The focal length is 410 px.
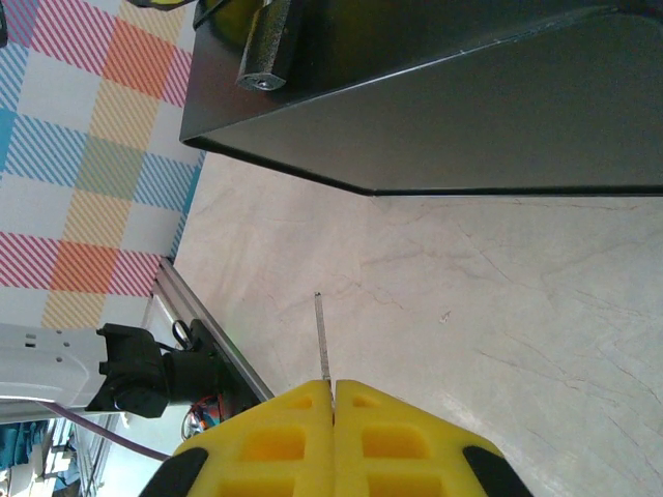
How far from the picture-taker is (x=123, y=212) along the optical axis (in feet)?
2.251

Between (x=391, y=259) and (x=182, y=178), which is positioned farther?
(x=182, y=178)

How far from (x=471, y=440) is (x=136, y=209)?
729 mm

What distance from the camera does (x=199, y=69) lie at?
21.9cm

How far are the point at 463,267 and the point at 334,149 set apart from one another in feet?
0.430

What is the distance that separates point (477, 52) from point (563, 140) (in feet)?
0.239

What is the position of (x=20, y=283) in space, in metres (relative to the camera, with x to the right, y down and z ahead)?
(-0.481, 0.052, 0.632)

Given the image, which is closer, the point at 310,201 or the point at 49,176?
the point at 310,201

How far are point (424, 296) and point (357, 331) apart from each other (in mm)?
74

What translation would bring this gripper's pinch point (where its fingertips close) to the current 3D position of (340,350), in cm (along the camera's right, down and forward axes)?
(1.1, 5.4, 26.8)

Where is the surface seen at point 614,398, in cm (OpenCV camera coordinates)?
(14.7, 7.6, 20.5)

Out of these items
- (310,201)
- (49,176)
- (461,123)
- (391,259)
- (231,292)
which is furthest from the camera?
(49,176)

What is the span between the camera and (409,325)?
30.9cm

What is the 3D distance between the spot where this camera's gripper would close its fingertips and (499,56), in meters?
0.092

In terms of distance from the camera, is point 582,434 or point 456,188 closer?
point 582,434

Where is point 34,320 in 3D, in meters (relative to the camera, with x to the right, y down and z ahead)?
(-0.479, 0.116, 0.661)

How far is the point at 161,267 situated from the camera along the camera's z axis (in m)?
0.745

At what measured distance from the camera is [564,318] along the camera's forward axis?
229 mm

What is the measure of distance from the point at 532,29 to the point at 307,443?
3.76 inches

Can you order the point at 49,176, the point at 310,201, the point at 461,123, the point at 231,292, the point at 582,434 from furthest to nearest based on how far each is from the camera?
1. the point at 49,176
2. the point at 231,292
3. the point at 310,201
4. the point at 582,434
5. the point at 461,123

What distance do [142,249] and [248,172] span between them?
30.6cm

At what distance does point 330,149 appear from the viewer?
0.214 metres

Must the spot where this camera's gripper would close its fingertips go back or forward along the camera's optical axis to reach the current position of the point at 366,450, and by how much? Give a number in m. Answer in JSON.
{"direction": "back", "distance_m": 0.023}

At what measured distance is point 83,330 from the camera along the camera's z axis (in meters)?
0.414

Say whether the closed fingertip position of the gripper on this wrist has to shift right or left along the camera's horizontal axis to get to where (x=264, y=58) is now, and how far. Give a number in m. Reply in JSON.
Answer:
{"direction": "left", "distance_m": 0.024}

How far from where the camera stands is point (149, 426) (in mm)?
651

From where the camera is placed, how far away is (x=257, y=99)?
0.171 metres
